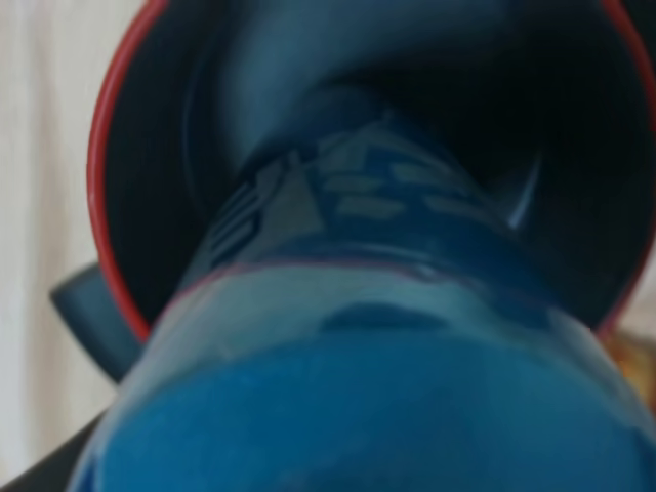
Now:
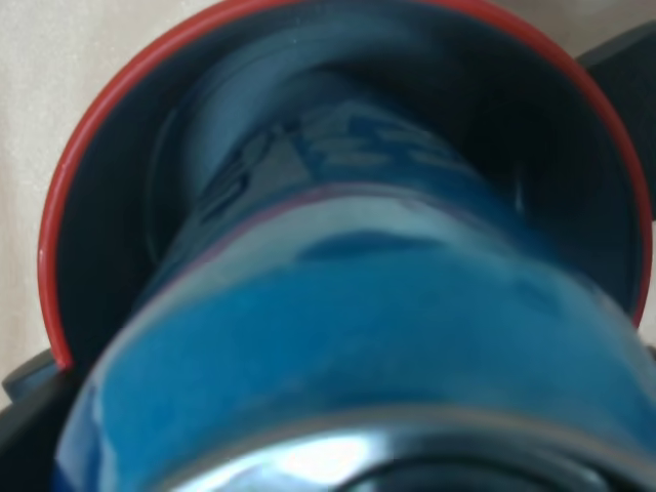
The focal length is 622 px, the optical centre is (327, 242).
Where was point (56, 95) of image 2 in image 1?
[97, 26]
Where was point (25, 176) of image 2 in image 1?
[67, 104]
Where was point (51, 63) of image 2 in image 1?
out of view
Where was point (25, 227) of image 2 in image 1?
[66, 152]
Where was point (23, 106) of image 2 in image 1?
[66, 35]
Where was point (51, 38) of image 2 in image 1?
out of view
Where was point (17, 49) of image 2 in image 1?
out of view
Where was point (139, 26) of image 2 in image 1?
out of view
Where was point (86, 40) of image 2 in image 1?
out of view
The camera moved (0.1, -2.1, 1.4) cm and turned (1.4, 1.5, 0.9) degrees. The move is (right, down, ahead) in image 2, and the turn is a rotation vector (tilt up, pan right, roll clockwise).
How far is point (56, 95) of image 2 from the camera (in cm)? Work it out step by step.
Match in image 1: (97, 26)
Lens distortion: small
Without the rotation = (97, 26) rotated by (-1.4, -1.5, -0.9) degrees = (77, 45)
Shift in y = 45 - 95 = -50 px
Pixels from centre = 45 - 242 = -197 px
Depth = (focal length · move down - pixels from centre · move ahead) / shift = (622 · (-2.1) - (-197) · 1.4) / (-50) = (-1306.2 - (-275.8)) / (-50) = -1030.4 / (-50) = 20.6 cm
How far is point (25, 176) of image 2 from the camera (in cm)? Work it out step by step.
Match in image 1: (67, 104)
Lens distortion: small
Without the rotation = (67, 104) rotated by (-1.4, -1.5, -0.9) degrees = (47, 123)
Shift in y = 123 - 176 = -53 px
Pixels from centre = 123 - 242 = -119 px
Depth = (focal length · move down - pixels from centre · move ahead) / shift = (622 · (-2.1) - (-119) · 1.4) / (-53) = (-1306.2 - (-166.6)) / (-53) = -1139.6 / (-53) = 21.5 cm
